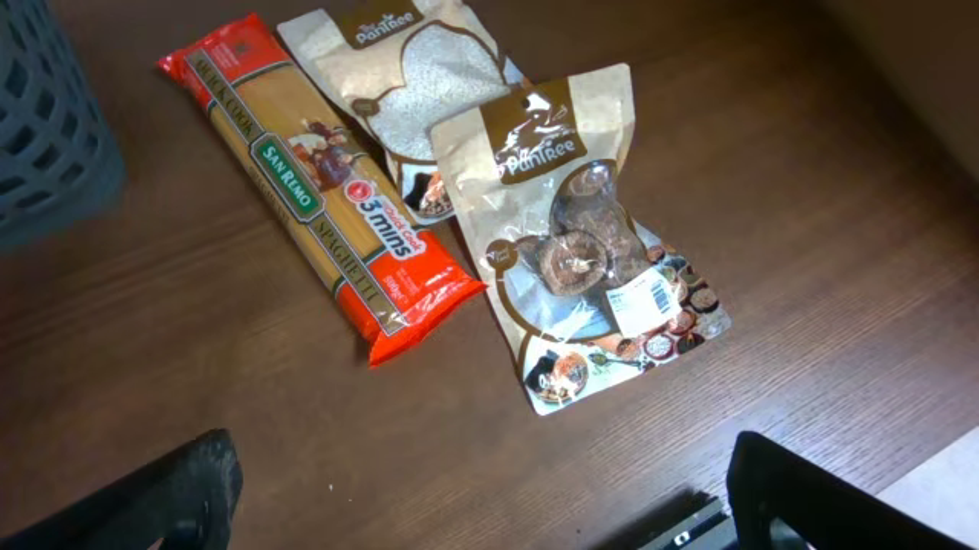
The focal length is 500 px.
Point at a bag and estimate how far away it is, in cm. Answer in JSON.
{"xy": [606, 306], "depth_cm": 37.1}
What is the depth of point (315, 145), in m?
0.373
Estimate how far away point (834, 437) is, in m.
0.363
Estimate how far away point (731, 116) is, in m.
0.437
